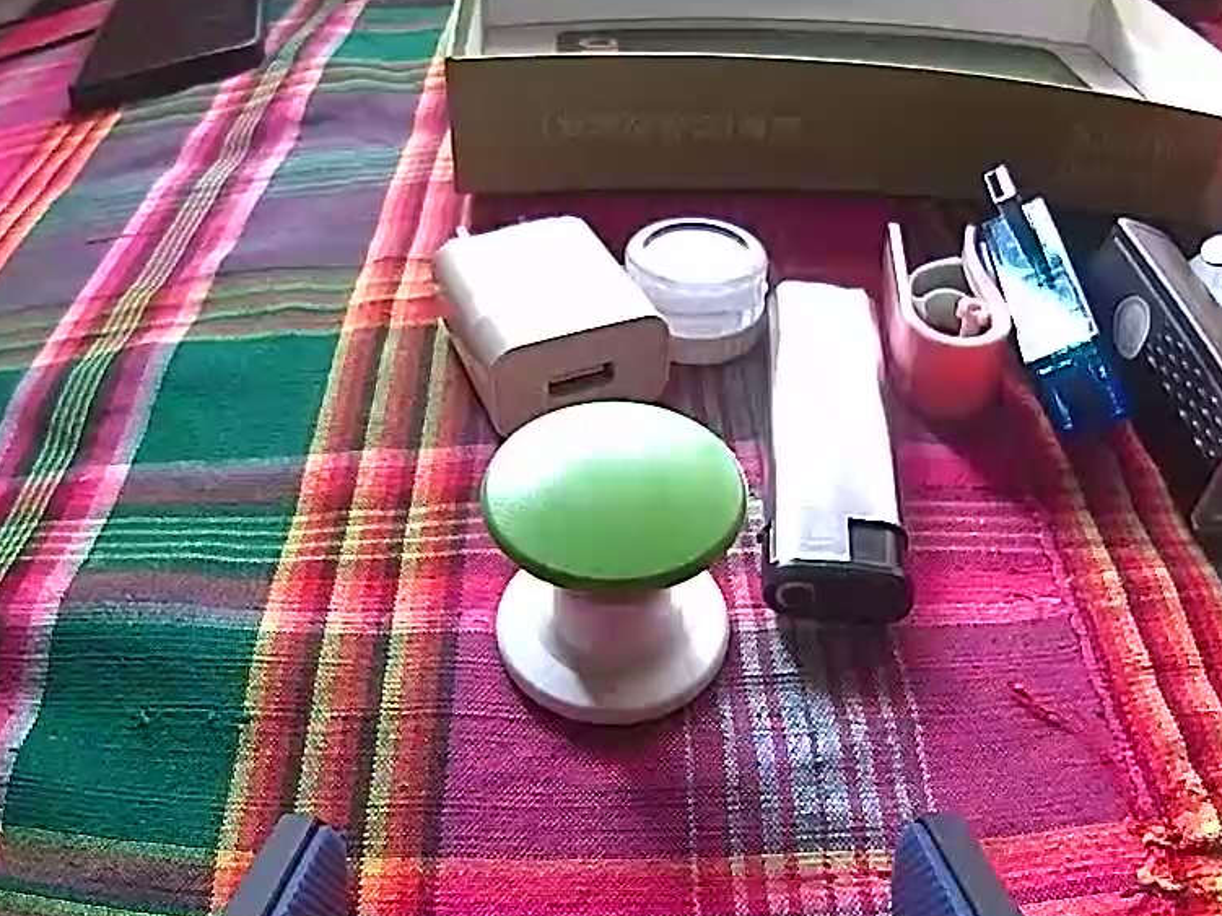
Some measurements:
To start with the rightmost of the two items in the image, which should the arm pick up, the dark phone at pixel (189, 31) or the green-topped round button at pixel (604, 493)?
The green-topped round button

So that the arms' paths don't cross, which object should the right-hand arm in the image handle, the dark phone or the green-topped round button at pixel (604, 493)?
The green-topped round button

Would the dark phone need a longer hook than the green-topped round button at pixel (604, 493) to pull it in to the camera?
Yes

